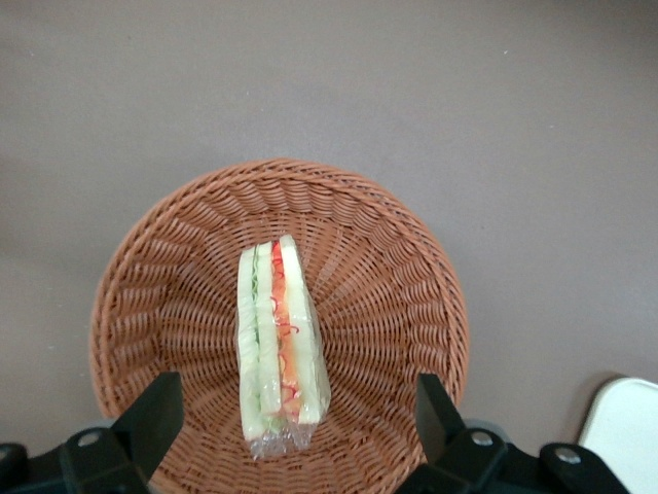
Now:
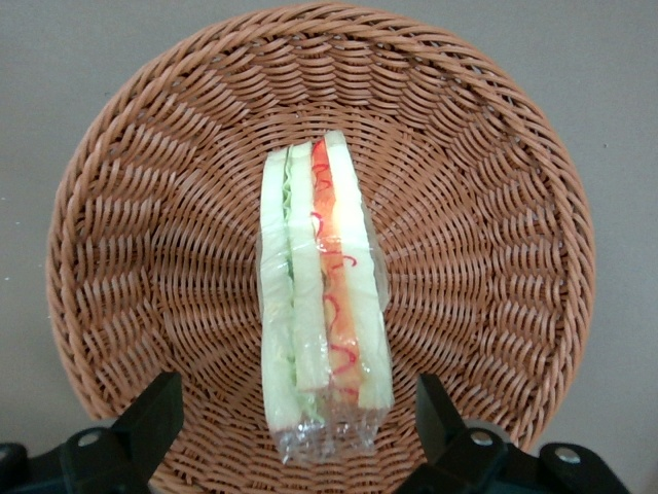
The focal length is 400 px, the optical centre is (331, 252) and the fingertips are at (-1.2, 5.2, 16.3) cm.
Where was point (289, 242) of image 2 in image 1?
[256, 318]
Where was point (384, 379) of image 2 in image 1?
[314, 405]
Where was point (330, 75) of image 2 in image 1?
[282, 197]
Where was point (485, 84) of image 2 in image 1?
[382, 205]
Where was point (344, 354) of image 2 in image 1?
[290, 391]
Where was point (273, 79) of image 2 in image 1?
[243, 202]
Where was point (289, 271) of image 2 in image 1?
[256, 338]
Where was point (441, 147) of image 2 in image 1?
[364, 237]
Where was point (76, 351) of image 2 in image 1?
[110, 399]
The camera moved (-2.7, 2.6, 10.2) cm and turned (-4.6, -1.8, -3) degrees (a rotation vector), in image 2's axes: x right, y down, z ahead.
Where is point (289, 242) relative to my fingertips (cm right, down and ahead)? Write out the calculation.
Same point in image 1: (256, 318)
Lens distortion: small
With the camera's turn undone = (256, 318) rotated by (4.6, 1.8, 3) degrees = (267, 282)
Disparity in y = 282 - 242 = 40 px
Pixels from centre = 282 - 252 = 30 px
Depth = (focal length × move down - pixels from centre × move ahead) / disparity = (400 × 2.6 - 30 × 10.2) / 40 = (1040 - 306) / 40 = 734 / 40 = 18.4 cm
Right of the camera = (x - centre x) × depth / focal length = (289 - 331) × 18.4 / 400 = -1.9 cm
Down from the camera = (y - centre y) × depth / focal length = (242 - 252) × 18.4 / 400 = -0.5 cm
Offset = (right, down, depth) - fingertips = (-1.9, -0.5, 18.4) - (-1.2, 5.2, 16.3) = (-0.7, -5.7, 2.1) cm
Would the fingertips close on that exact spot? no
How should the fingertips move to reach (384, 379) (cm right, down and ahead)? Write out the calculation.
Same point in image 1: (314, 405)
Lens distortion: small
With the camera's turn undone = (314, 405) rotated by (4.6, 1.8, 3) degrees = (320, 368)
Disparity in x = 320 - 384 = -64 px
Pixels from centre = 320 - 331 = -11 px
Depth = (focal length × move right - pixels from centre × move ahead) / disparity = (400 × (-2.7) - (-11) × 10.2) / (-64) = (-1080 - (-112.2)) / (-64) = -967.8 / (-64) = 15.1 cm
Right of the camera = (x - centre x) × depth / focal length = (384 - 331) × 15.1 / 400 = 2.0 cm
Down from the camera = (y - centre y) × depth / focal length = (379 - 252) × 15.1 / 400 = 4.8 cm
Offset = (right, down, depth) - fingertips = (2.0, 4.8, 15.1) - (-1.2, 5.2, 16.3) = (3.2, -0.4, -1.2) cm
Would the fingertips close on that exact spot? maybe
